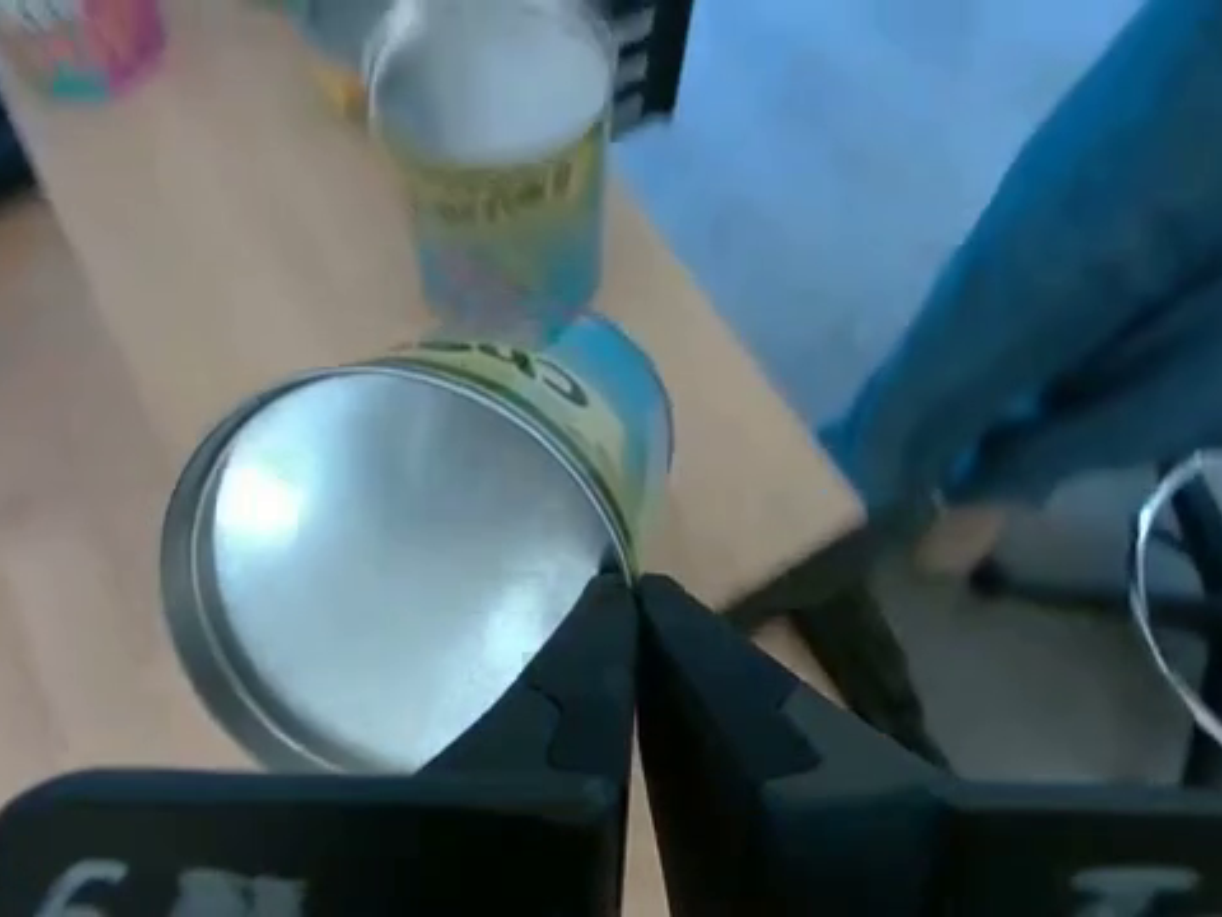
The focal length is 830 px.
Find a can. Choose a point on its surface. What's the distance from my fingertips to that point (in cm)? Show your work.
Where the fingertips would meet: pixel (626, 612), depth ≈ 11.0 cm
Can: pixel (487, 72), depth ≈ 21.9 cm
Forward = object depth - fingertip depth = 21.9 - 11.0 = 10.9 cm
Right of the fingertips ≈ -2.7 cm
Down from the fingertips ≈ -12.4 cm
Straight-line distance = √(forward² + right² + down²) = √(10.9² + (-2.7)² + (-12.4)²) = 16.7 cm
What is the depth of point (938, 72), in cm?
154.2
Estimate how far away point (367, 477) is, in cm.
11.7
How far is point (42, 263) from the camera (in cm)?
48.6
